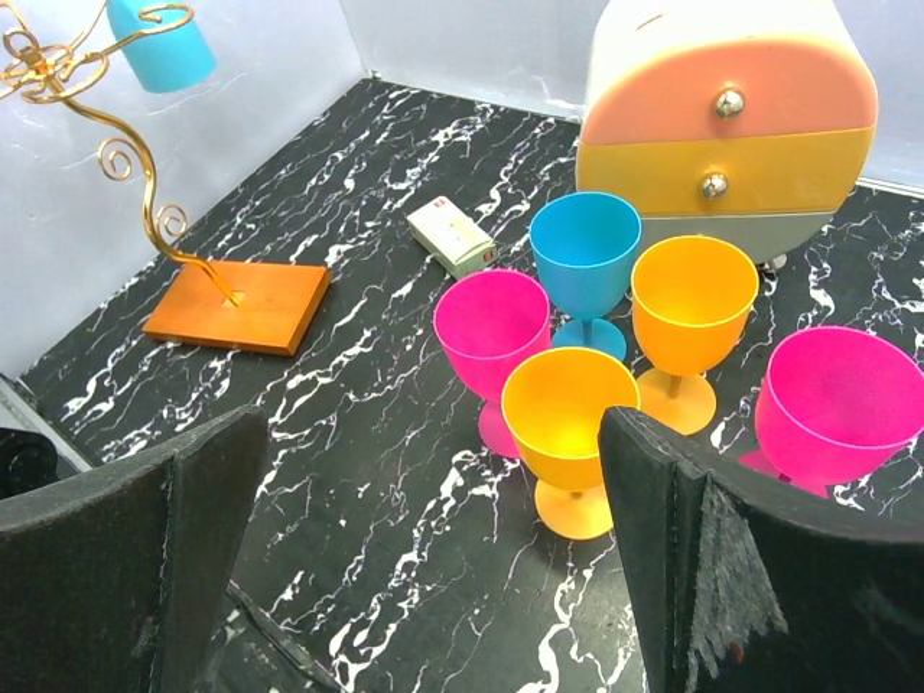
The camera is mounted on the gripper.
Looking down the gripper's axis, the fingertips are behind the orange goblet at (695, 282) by 22.7 cm.
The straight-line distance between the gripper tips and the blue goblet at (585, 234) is 36.5 cm.
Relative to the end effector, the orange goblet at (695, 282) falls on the right.
